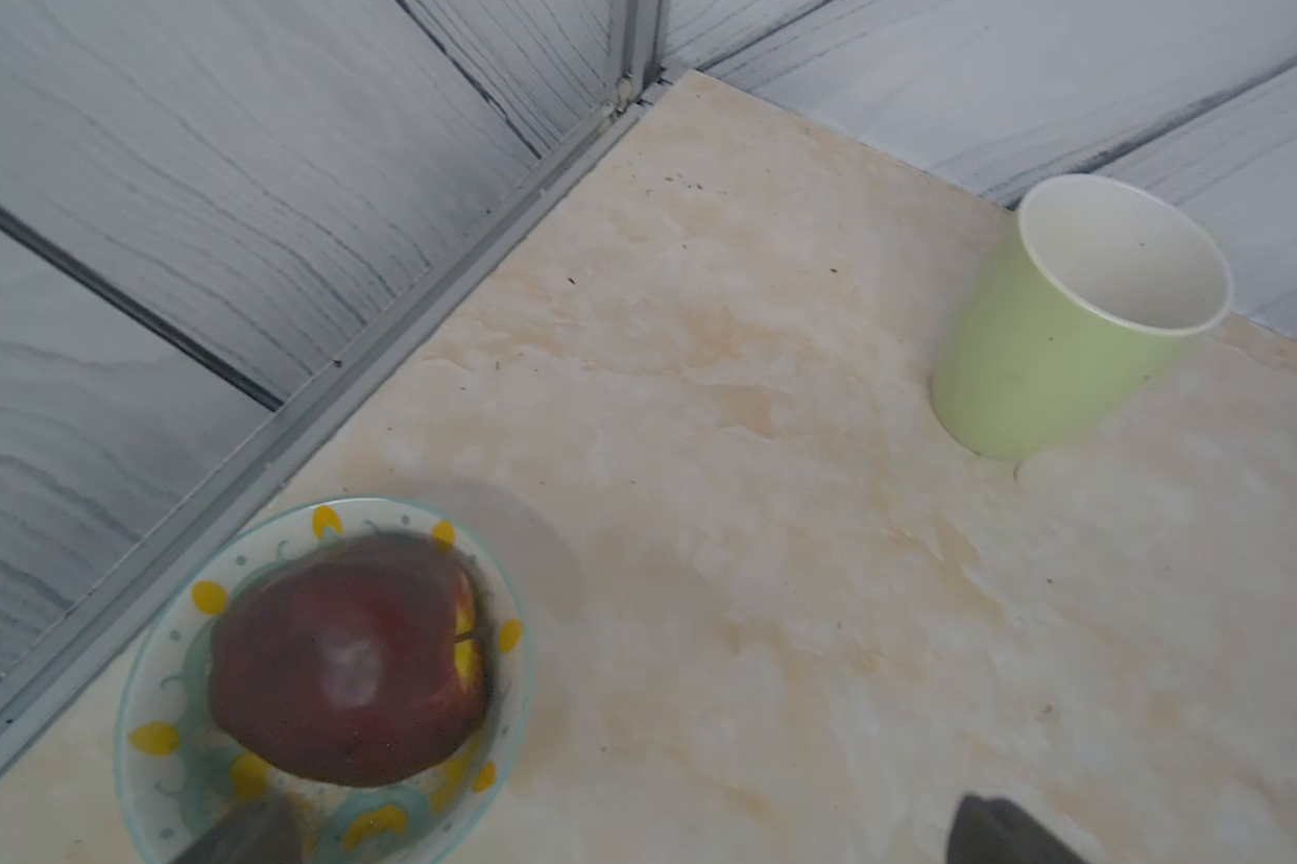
When the green mug is dragged toward the photo's centre, which side of it trails, right or left?
Answer:
right
With the camera held level facing south, which way from centre lies the green mug, west or east?
Answer:
west
Does a rightward nudge carry the small patterned dish seen at (164, 799) toward the centre or away from the centre of the image?
Answer:
toward the centre
Turned upside down by a half turn, would the image show the red apple in its left half?
Answer:
no
In standard image coordinates, where y grows downward, which of the green mug or the red apple has the larger y value?
Answer:
the red apple
